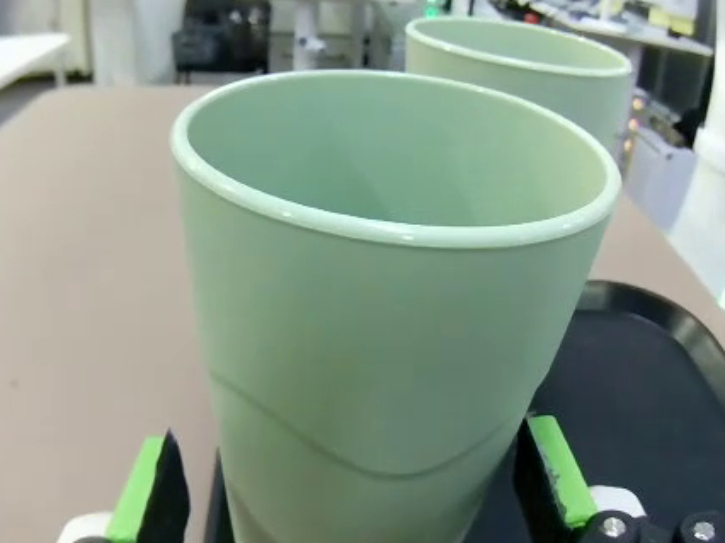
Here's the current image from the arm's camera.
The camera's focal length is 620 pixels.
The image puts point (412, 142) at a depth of 155 mm.
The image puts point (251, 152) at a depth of 139 mm.
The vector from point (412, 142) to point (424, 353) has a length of 77 mm.
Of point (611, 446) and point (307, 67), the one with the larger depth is point (307, 67).
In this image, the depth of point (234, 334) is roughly 104 mm.
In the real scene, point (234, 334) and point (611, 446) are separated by 223 mm, point to point.
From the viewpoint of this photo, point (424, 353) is 93 mm away.
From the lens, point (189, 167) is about 94 mm away.
